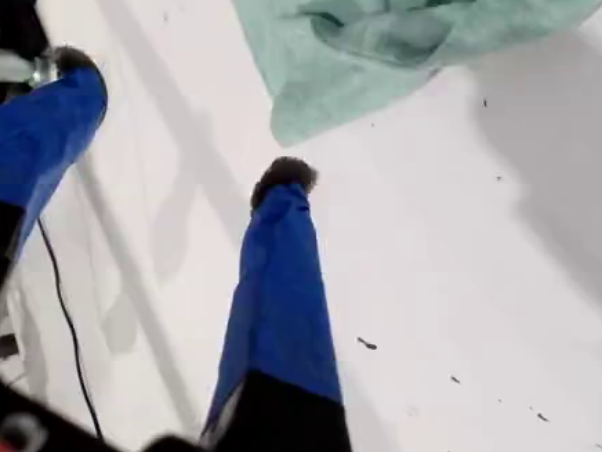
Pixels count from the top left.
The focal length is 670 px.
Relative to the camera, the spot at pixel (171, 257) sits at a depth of 0.464m.
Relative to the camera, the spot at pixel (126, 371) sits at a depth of 0.597m.
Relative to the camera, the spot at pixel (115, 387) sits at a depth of 0.634m.
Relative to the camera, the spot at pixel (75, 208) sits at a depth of 0.631m.
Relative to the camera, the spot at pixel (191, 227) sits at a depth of 0.431m.
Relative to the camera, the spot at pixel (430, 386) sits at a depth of 0.267m.
